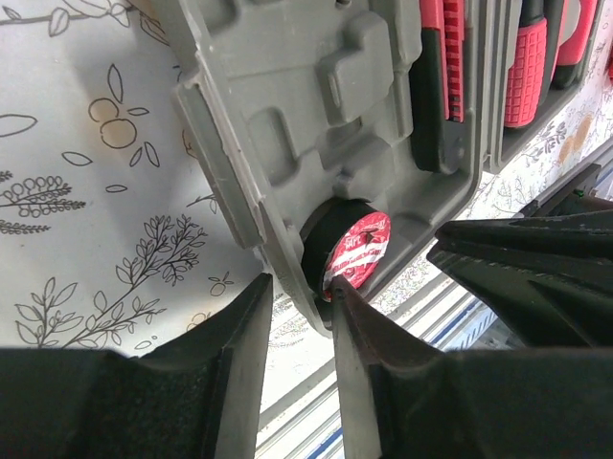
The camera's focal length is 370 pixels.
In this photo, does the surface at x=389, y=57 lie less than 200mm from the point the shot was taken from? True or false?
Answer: True.
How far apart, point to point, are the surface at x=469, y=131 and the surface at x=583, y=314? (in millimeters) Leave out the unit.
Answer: 95
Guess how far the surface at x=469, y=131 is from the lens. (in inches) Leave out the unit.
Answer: 6.9
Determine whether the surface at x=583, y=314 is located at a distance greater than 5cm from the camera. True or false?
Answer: True.
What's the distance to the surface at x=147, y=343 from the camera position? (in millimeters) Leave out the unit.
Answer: 125
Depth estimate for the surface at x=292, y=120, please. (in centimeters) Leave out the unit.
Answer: 12.0
